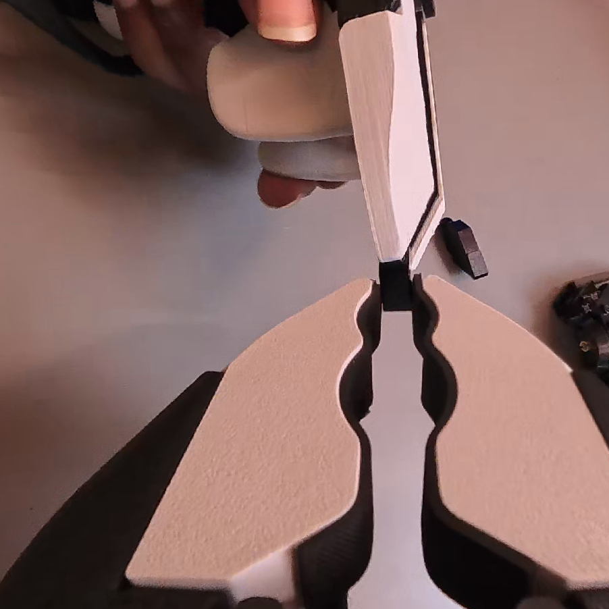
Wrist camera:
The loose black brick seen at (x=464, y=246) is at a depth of 23.2cm.
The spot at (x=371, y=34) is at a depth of 12.5cm.
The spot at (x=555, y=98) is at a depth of 29.9cm.
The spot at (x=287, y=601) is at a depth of 6.9cm.
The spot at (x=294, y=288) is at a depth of 22.1cm.
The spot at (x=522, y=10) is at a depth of 31.7cm.
